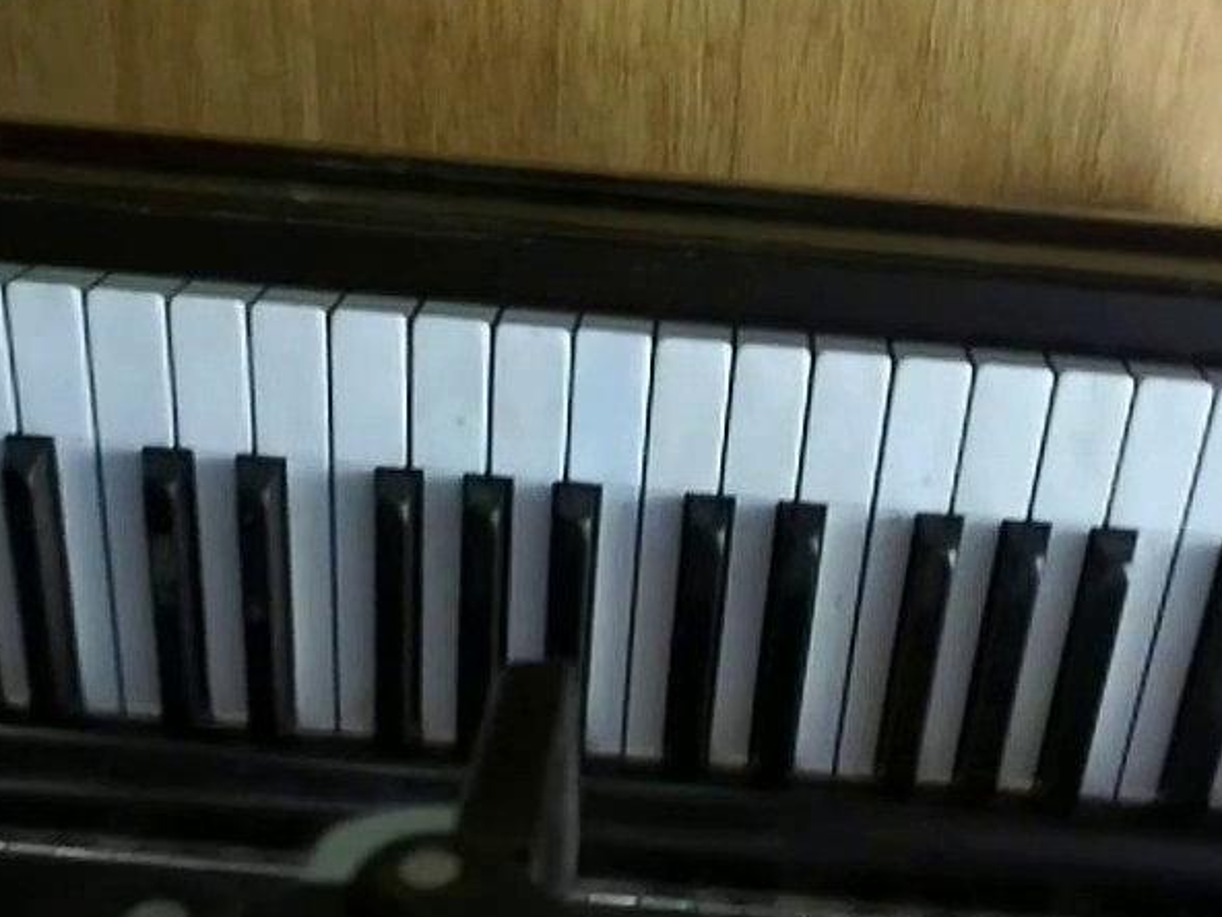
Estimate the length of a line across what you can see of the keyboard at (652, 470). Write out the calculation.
Physical size ≈ 19.2 cm
Opposite edges: (626, 779), (677, 186)
Apparent size = sqrt((677 - 626)^2 + (779 - 186)^2) = 595 px
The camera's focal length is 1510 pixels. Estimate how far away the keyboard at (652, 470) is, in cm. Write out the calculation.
Distance from the camera = focal length * physical size / apparent size = 1510 * 19.2 / 595 = 48.7 cm
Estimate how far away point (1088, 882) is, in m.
0.477
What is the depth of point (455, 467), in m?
0.457
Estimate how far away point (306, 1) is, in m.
1.125
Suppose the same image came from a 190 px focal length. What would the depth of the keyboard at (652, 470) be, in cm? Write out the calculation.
Distance from the camera = focal length * physical size / apparent size = 190 * 19.2 / 595 = 6.1 cm
